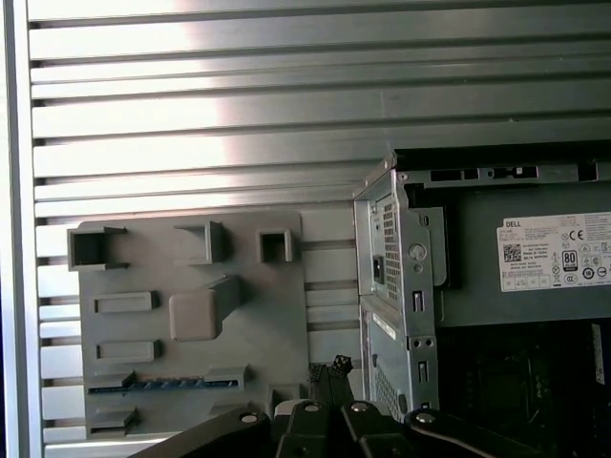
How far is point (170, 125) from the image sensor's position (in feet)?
1.242

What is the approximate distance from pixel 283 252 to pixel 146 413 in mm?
205

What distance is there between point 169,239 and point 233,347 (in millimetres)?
123

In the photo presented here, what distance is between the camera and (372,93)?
0.381m

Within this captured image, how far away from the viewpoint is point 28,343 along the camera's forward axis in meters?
0.370

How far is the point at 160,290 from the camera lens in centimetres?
36.6

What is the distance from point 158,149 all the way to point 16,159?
144 millimetres

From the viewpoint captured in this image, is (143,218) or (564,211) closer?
(564,211)

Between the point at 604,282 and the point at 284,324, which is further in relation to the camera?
the point at 284,324

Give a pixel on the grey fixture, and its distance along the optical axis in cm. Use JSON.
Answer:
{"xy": [276, 323], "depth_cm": 36.8}

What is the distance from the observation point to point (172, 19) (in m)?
0.381

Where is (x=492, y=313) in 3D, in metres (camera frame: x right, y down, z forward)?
(0.109, 0.046, 0.218)

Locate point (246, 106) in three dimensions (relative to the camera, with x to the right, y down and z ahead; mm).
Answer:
(-58, -129, 379)

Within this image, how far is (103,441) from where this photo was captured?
365 mm

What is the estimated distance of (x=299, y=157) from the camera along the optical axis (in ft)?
1.241

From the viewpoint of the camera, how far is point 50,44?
38.1 centimetres

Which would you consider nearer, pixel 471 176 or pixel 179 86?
pixel 471 176

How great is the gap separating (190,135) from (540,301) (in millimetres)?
329
